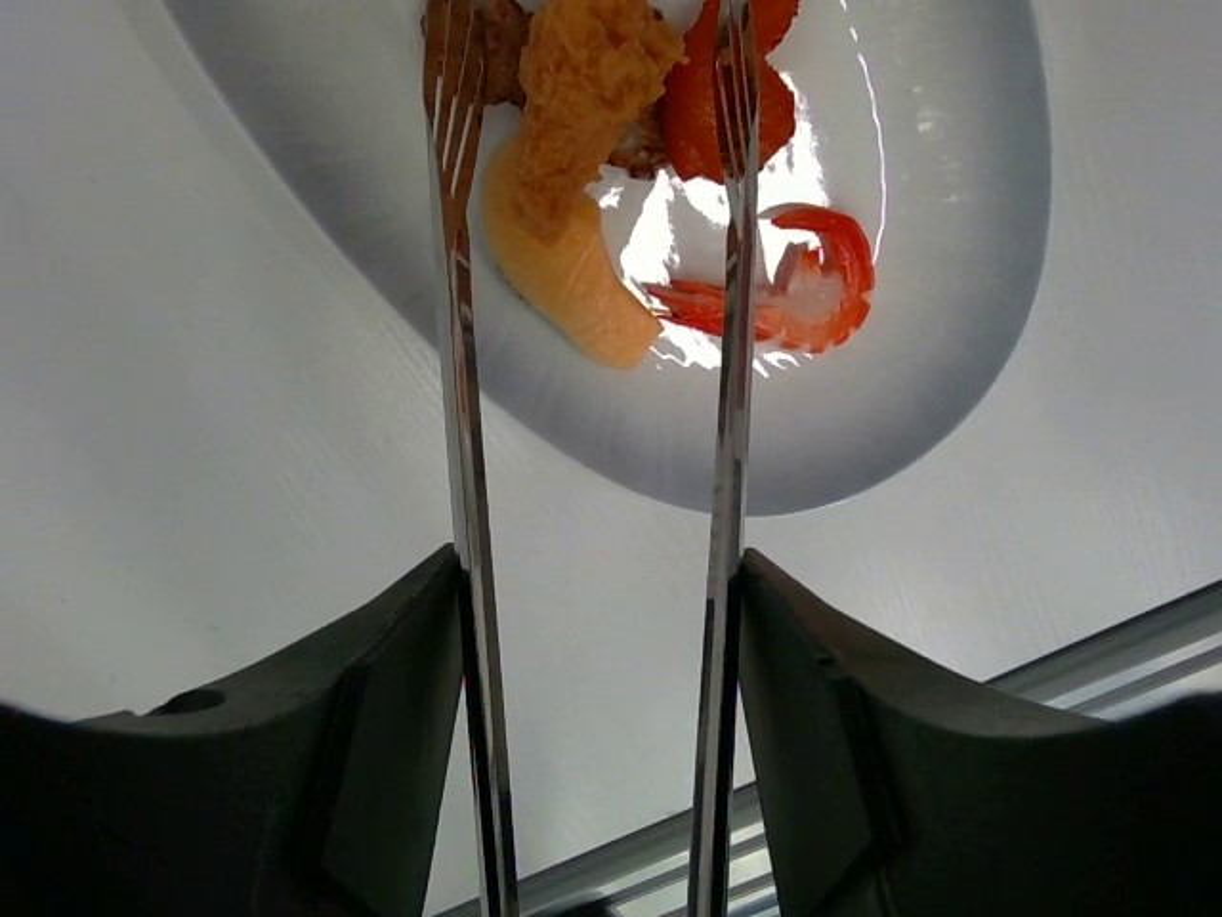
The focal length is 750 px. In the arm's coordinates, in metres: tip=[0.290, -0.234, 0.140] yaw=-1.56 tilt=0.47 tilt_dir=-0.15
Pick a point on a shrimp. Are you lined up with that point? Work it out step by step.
Shrimp: at (812, 306)
Spot straight below the gripper: (582, 396)
Gap right in the image ≈ 0.075 m
Gap up in the image ≈ 0.029 m
Image right, in the arm's axes = (cos(yaw), sin(yaw)) = (cos(-1.56), sin(-1.56)) = (0.011, -1.000)
Image up, in the arm's axes = (-sin(yaw), cos(yaw)) = (1.000, 0.011)
Move = gap right * image right + gap up * image up = 0.075 * (0.011, -1.000) + 0.029 * (1.000, 0.011) = (0.030, -0.075) m
Target = tip + move = (0.290, -0.234) + (0.030, -0.075) = (0.320, -0.309) m
Length of the move = sqrt(0.030^2 + (-0.075)^2) = 0.081 m
Lined up (within 0.02 m)? 0.081 >= 0.02, so no
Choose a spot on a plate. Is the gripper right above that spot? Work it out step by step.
Plate: at (923, 100)
Spot straight below the gripper: (582, 396)
Gap right in the image ≈ 0.103 m
Gap up in the image ≈ 0.091 m
Image right, in the arm's axes = (cos(yaw), sin(yaw)) = (cos(-1.56), sin(-1.56)) = (0.011, -1.000)
Image up, in the arm's axes = (-sin(yaw), cos(yaw)) = (1.000, 0.011)
Move = gap right * image right + gap up * image up = 0.103 * (0.011, -1.000) + 0.091 * (1.000, 0.011) = (0.092, -0.102) m
Target = tip + move = (0.290, -0.234) + (0.092, -0.102) = (0.382, -0.336) m
Length of the move = sqrt(0.092^2 + (-0.102)^2) = 0.137 m
Lined up (within 0.02 m)? 0.137 >= 0.02, so no
